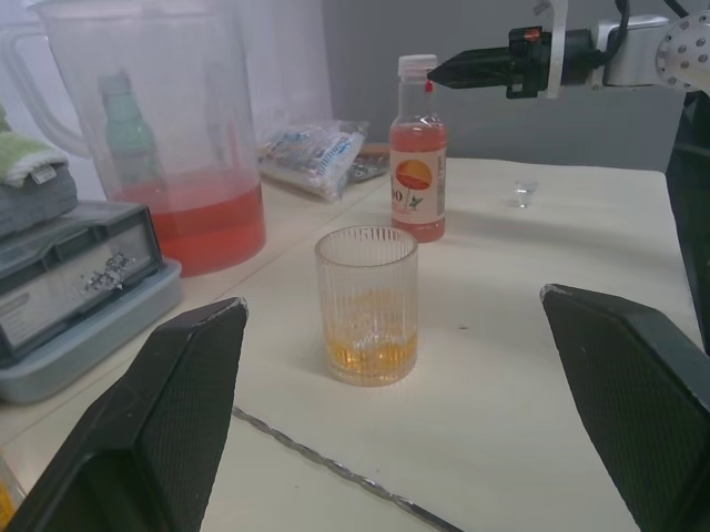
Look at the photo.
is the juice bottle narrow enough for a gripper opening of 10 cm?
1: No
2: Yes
2
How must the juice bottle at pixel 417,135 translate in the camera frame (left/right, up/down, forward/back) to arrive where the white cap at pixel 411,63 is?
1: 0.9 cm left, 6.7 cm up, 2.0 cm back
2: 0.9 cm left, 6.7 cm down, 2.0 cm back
1
